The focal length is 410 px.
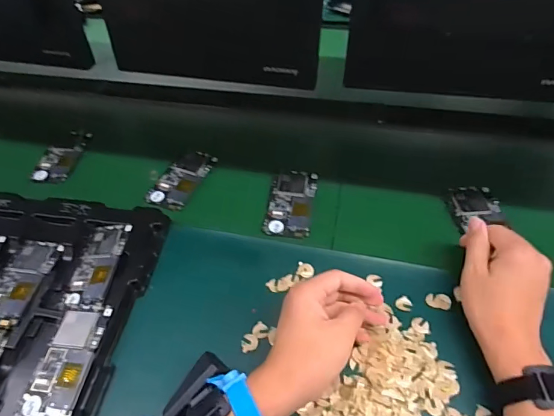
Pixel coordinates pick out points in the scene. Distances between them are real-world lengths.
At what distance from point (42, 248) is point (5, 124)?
0.880 m

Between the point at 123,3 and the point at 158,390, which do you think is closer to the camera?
the point at 158,390

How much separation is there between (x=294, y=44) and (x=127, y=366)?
20.77 inches

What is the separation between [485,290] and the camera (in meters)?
0.424

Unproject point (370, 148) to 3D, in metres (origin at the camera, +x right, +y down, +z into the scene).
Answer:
(0.159, -0.103, 0.716)

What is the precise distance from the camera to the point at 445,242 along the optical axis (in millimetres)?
543

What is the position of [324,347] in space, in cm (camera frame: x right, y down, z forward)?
(4.1, 12.2, 36.0)

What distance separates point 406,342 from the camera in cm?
45.2

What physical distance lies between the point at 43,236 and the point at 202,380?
32.5 centimetres

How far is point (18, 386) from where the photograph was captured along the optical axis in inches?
16.82

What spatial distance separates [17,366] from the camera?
437 mm

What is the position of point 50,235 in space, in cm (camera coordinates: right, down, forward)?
(-31.4, 3.8, 54.4)

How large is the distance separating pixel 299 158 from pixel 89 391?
18.47 inches

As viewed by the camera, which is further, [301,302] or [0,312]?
[0,312]

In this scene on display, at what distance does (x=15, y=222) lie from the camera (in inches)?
21.88

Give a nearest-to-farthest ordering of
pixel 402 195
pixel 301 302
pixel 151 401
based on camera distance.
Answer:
pixel 301 302 < pixel 151 401 < pixel 402 195

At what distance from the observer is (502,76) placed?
0.630 meters

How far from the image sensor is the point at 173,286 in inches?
19.59

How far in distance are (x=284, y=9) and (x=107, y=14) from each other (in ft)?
1.018

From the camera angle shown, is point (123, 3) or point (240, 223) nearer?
point (240, 223)

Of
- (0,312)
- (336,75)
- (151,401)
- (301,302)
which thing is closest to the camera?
(301,302)

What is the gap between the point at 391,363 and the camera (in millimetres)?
436

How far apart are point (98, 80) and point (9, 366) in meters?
0.574
